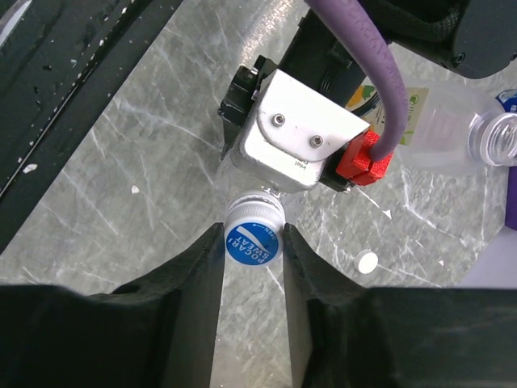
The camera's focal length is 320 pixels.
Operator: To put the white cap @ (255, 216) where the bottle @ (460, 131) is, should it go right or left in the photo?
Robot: right
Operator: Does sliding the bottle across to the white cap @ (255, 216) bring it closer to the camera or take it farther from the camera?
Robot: closer
